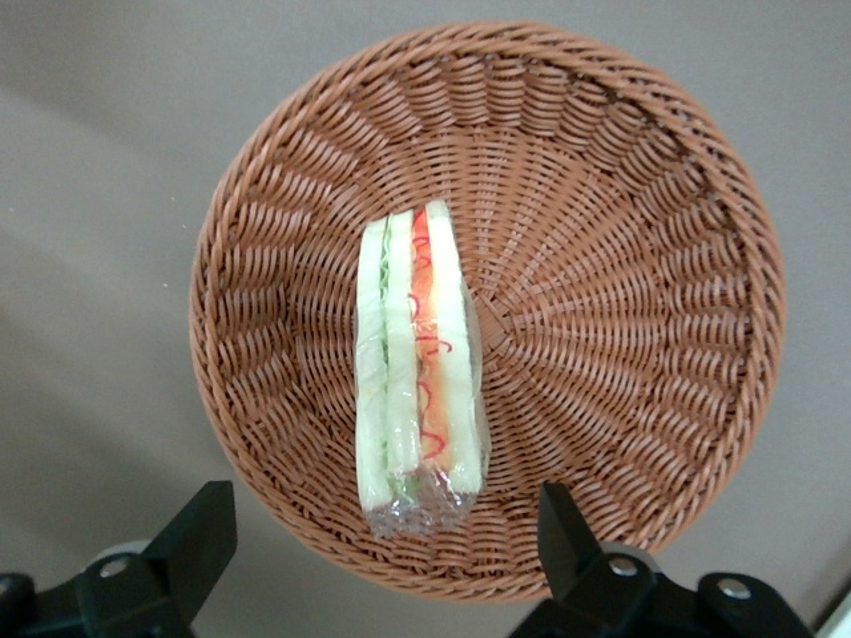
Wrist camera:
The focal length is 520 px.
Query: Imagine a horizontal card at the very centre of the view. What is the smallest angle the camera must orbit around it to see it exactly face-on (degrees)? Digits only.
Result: 10
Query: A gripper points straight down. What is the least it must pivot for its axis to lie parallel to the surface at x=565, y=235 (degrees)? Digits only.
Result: 88
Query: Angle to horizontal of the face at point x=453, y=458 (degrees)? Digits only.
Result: 30
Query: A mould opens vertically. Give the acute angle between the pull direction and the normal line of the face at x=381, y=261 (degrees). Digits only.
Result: 41
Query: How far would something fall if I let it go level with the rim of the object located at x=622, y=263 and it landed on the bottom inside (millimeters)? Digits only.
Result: 47
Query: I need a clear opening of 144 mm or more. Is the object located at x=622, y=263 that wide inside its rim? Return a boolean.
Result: True
